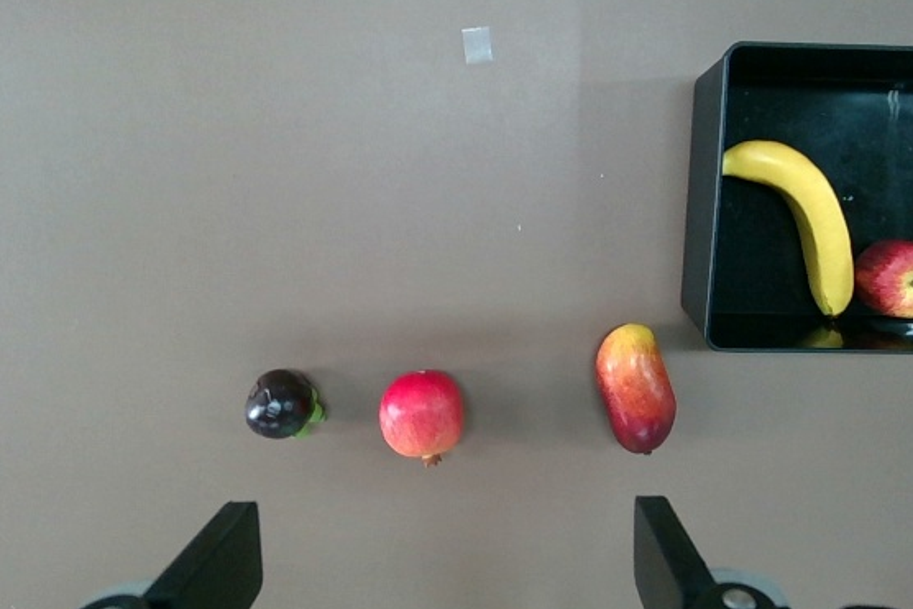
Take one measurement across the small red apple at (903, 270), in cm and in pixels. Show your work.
True size ~ 6.7 cm
Edge pixels: (903, 240), (903, 317)
Size in the image = 317 - 240 = 77 px
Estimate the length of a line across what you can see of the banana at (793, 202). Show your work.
True size ~ 16.2 cm
Edge pixels: (749, 141), (853, 285)
Size in the image = sqrt((853 - 749)**2 + (285 - 141)**2) = 178 px
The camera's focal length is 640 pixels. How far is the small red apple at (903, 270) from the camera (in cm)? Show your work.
Depth = focal length * true size / size in the image = 640 * 6.7 / 77 = 55.7 cm
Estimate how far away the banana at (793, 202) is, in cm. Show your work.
Depth = focal length * true size / size in the image = 640 * 16.2 / 178 = 58.2 cm
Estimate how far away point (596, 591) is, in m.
0.652
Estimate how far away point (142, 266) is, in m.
0.594
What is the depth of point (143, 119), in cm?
57.2
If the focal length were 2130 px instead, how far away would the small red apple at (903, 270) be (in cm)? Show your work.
Depth = focal length * true size / size in the image = 2130 * 6.7 / 77 = 185.3 cm
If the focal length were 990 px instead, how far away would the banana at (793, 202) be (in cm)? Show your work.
Depth = focal length * true size / size in the image = 990 * 16.2 / 178 = 90.1 cm
